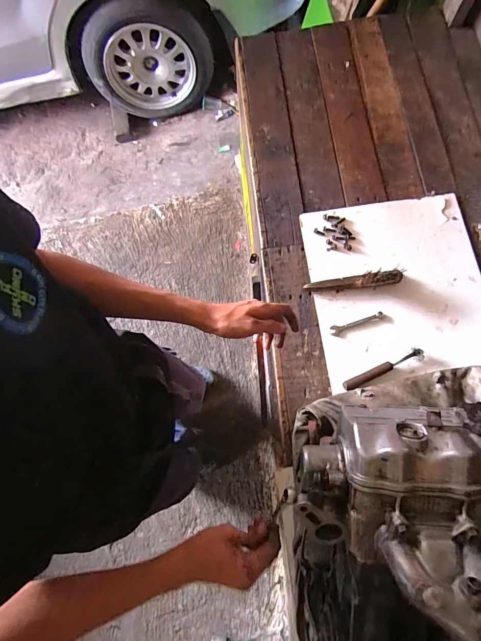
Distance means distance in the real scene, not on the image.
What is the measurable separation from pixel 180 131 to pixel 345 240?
1.35m

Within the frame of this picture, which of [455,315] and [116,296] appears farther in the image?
[455,315]

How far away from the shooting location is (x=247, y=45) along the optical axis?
38.94 inches

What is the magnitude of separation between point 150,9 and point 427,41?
1017 mm

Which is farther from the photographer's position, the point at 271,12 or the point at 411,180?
the point at 271,12

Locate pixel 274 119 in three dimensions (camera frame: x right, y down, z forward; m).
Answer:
(0.090, -0.525, 0.911)

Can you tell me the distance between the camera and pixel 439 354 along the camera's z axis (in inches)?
27.92

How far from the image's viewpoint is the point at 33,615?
0.36 meters

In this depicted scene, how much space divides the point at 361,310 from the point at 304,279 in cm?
13.8

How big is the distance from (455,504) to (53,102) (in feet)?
7.37

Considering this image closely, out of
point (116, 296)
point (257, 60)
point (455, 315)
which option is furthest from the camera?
point (257, 60)

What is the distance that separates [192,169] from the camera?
5.618 feet

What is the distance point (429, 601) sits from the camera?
31.9 centimetres

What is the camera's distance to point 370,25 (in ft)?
3.00

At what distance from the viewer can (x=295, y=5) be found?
1.43 m

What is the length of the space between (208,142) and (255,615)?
1981 mm

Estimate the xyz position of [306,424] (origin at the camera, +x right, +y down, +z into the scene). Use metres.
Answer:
(0.125, 0.198, 0.660)

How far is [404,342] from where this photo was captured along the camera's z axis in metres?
0.72

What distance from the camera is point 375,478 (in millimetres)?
395

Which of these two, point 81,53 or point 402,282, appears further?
point 81,53

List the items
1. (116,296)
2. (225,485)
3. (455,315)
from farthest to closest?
1. (225,485)
2. (455,315)
3. (116,296)

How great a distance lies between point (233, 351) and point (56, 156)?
1.36m

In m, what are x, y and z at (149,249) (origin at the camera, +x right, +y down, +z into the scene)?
(-0.395, -0.306, 1.509)
